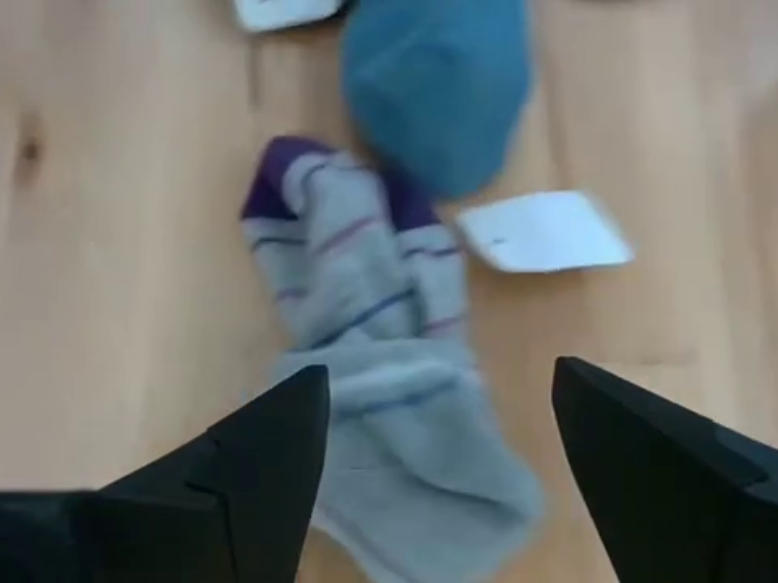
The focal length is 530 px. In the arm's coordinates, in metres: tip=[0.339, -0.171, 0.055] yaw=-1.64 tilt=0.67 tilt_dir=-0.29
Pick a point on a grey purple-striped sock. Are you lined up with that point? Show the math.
Grey purple-striped sock: at (375, 373)
Going straight down, the gripper lands at: (433, 392)
Error right in the picture ≈ -0.013 m
Error up in the picture ≈ 0.004 m
Picture right, in the arm's axes = (cos(yaw), sin(yaw)) = (cos(-1.64), sin(-1.64)) = (-0.069, -0.998)
Picture up, in the arm's axes = (-sin(yaw), cos(yaw)) = (0.998, -0.069)
Move = error right × picture right + error up × picture up = -0.013 × (-0.069, -0.998) + 0.004 × (0.998, -0.069) = (0.005, 0.013) m
Target = tip + move = (0.339, -0.171) + (0.005, 0.013) = (0.344, -0.158) m
Distance to move = √(0.005² + 0.013²) = 0.014 m
Lined up (within 0.02 m)? 0.014 < 0.02, so yes
